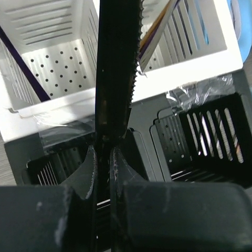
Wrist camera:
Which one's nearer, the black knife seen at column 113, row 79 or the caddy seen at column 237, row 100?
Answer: the black knife
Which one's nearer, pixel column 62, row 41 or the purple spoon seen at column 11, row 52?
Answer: the purple spoon seen at column 11, row 52
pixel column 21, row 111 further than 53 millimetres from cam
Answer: yes
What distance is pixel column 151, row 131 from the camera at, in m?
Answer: approximately 0.149 metres
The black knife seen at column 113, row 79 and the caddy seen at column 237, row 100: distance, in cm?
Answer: approximately 11.8 centimetres
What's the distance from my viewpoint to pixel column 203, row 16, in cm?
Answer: approximately 17.6 centimetres
